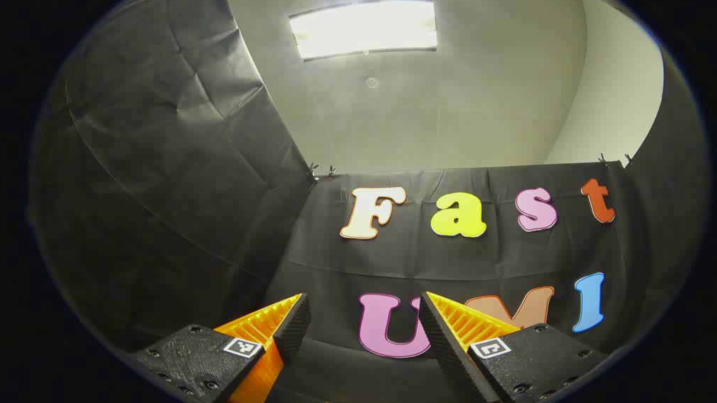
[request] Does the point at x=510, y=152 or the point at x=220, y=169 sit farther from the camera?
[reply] point at x=510, y=152
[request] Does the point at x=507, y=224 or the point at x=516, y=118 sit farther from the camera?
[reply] point at x=516, y=118
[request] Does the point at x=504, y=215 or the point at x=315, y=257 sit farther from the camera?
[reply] point at x=315, y=257
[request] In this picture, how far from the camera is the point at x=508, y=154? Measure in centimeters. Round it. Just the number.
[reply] 158
